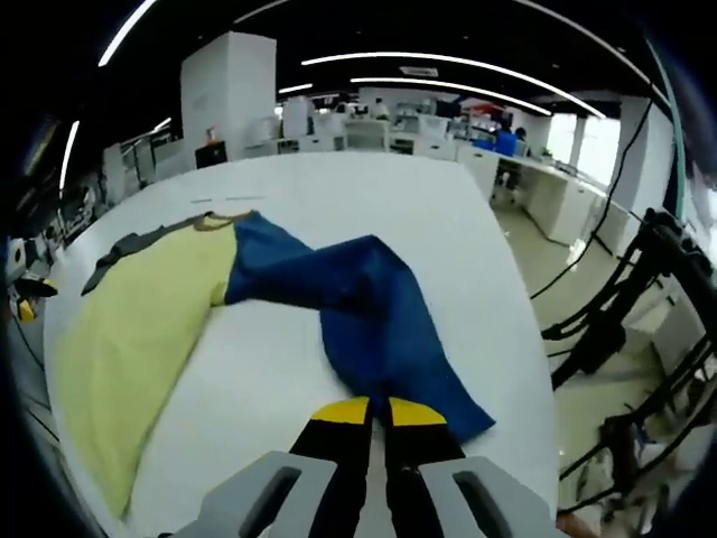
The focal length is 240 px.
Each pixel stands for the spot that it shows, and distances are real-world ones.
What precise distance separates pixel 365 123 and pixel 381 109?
3.798m

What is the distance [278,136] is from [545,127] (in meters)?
5.074

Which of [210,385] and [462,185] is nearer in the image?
[210,385]

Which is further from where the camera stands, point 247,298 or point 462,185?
point 462,185

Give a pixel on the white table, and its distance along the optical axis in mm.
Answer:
(335, 185), 467 mm

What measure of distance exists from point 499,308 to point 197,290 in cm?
28.2

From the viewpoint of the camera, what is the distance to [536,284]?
4.880 ft

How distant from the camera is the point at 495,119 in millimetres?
3642

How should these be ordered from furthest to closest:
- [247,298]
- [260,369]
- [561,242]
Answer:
[561,242] → [247,298] → [260,369]

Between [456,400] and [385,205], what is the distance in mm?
323

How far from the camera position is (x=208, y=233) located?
0.296 m

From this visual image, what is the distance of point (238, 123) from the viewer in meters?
2.121

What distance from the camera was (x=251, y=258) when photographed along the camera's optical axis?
23.1 cm

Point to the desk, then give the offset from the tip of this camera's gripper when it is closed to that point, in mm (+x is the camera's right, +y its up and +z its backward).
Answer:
(370, 189), offset (-10, 244, -311)

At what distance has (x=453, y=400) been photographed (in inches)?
4.46

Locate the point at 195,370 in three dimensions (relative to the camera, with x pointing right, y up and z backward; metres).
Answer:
(-0.124, -0.060, -0.128)

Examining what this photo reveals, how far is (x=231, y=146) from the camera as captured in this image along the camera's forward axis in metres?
2.186

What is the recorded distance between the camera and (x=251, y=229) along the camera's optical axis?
0.952 feet

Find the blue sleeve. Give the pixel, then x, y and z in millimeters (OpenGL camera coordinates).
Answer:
(365,308), at (-3, -16, -172)

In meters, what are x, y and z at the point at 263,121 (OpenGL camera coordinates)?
(-1.222, 1.911, -2.067)
